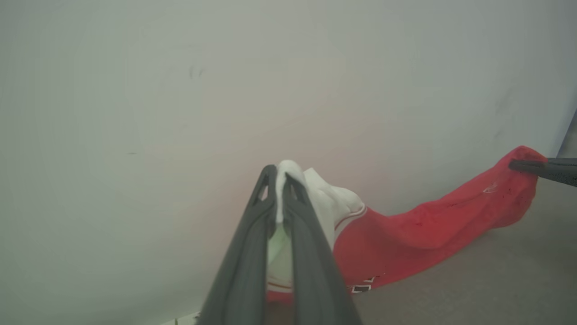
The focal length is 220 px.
In the comparison between the point at (362, 29) and the point at (444, 86), the closer to the camera is the point at (362, 29).
From where the picture was taken, the point at (446, 39) is about 37.4 cm away.
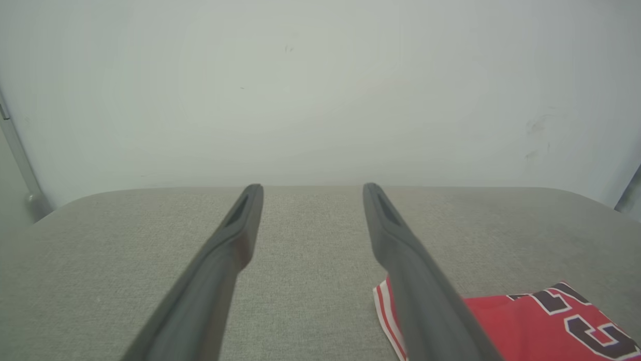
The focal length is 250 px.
In the comparison between the garment near (535, 326) and the point at (264, 130), the closer to the camera is the garment near (535, 326).
From where the picture was taken, the point at (499, 60) is about 62.7 cm away.
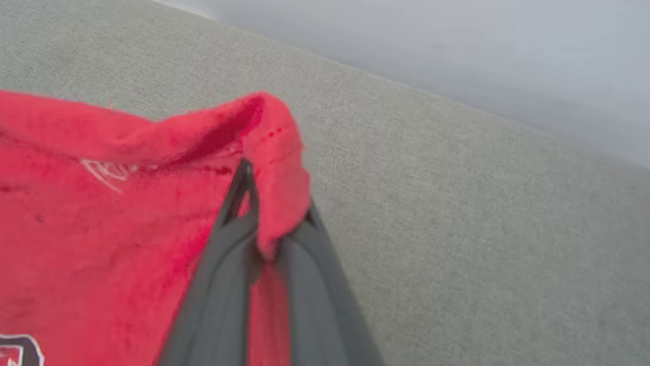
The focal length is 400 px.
In the comparison between the point at (577, 343) and the point at (371, 116), the closer to the camera is the point at (577, 343).
From where the picture was taken, the point at (642, 173) is about 41.0 cm away.
